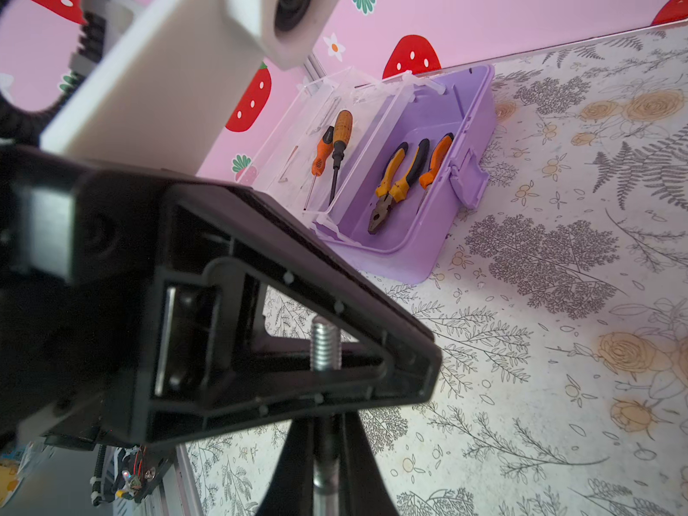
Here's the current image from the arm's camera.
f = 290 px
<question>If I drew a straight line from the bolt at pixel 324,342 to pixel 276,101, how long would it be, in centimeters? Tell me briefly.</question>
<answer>The vector from the bolt at pixel 324,342 to pixel 276,101 has a length of 80.5 cm.</answer>
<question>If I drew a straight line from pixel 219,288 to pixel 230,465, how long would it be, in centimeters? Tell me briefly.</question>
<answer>The vector from pixel 219,288 to pixel 230,465 has a length of 36.4 cm.</answer>
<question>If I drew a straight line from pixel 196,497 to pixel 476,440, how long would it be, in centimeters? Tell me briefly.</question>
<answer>The vector from pixel 196,497 to pixel 476,440 has a length of 32.9 cm.</answer>
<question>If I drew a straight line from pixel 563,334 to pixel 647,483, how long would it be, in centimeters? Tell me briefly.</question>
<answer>The vector from pixel 563,334 to pixel 647,483 has a length of 8.9 cm.</answer>
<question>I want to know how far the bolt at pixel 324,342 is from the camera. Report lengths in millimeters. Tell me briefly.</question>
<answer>Relative to the camera, the bolt at pixel 324,342 sits at a depth of 83 mm.</answer>
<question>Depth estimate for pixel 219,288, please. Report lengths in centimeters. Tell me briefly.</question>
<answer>The distance from the camera to pixel 219,288 is 7.4 cm.</answer>
